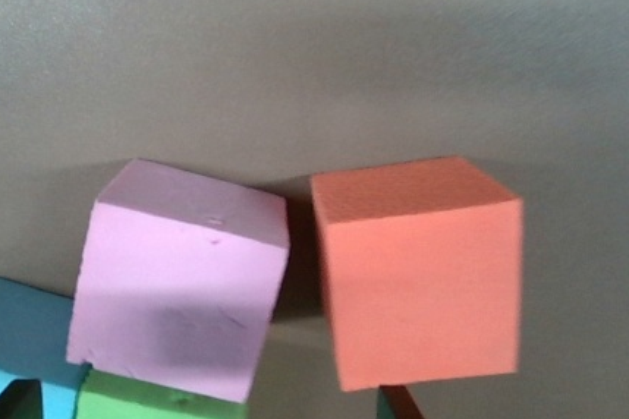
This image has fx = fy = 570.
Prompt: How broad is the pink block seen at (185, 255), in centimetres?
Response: 6.3 centimetres wide.

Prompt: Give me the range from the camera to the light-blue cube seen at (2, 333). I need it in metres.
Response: Its depth is about 0.217 metres.

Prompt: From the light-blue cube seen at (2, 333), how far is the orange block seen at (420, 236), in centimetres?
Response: Just about 15.9 centimetres.

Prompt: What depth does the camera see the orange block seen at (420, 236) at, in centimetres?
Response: The depth is 17.7 centimetres.

